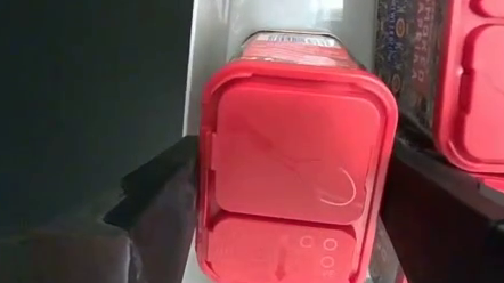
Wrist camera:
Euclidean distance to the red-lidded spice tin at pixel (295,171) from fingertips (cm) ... 1.6
